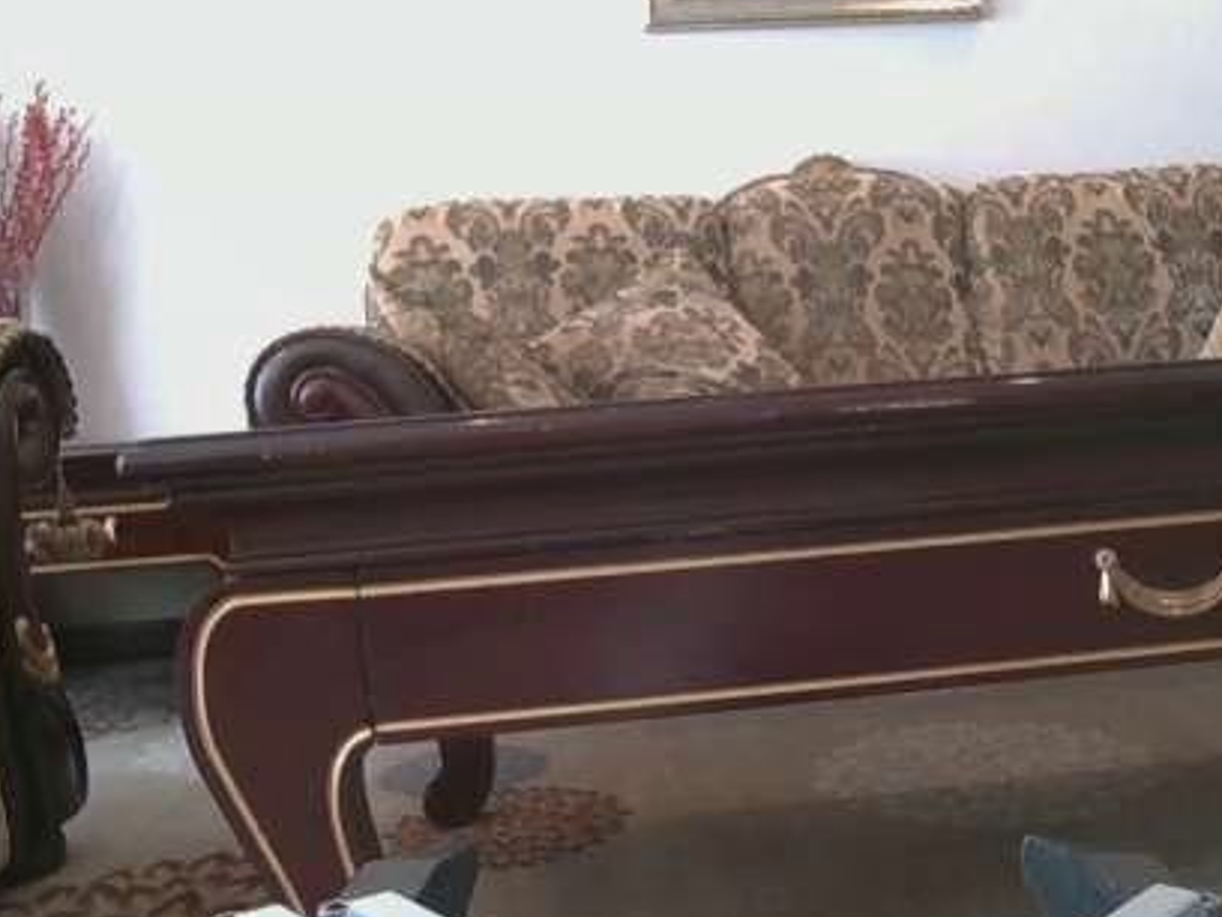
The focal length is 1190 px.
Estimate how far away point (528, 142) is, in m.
2.717
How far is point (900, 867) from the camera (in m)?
1.281
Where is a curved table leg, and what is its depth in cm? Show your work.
Pixel: (280, 762)
Opposite edges: (195, 756), (371, 742)
Size in the image = sqrt((371 - 195)^2 + (756 - 742)^2) = 177 px
True size: about 11.3 cm
Depth = focal length * true size / size in the image = 1190 * 11.3 / 177 = 76.0 cm
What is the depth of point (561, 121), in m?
2.718
